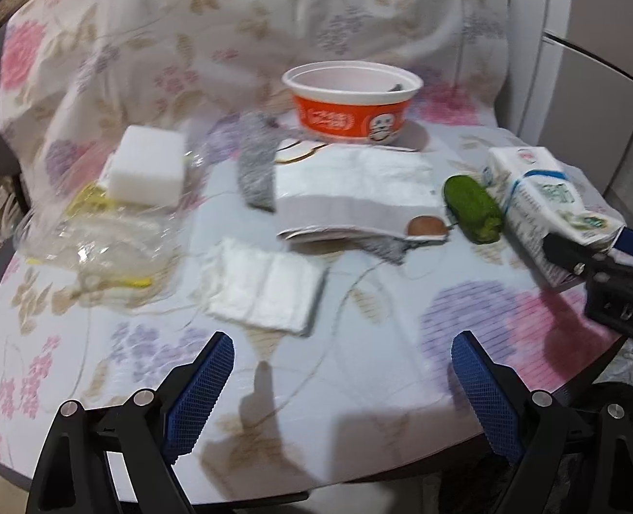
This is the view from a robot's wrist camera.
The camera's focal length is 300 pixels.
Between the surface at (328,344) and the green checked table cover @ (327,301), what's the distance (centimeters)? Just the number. green checked table cover not found
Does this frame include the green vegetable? yes
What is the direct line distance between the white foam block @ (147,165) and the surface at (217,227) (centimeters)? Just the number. 8.8
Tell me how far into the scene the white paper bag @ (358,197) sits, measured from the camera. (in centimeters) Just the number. 19.5
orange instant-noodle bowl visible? yes
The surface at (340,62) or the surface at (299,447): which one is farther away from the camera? surface at (340,62)
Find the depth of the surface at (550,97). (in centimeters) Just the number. 33.7
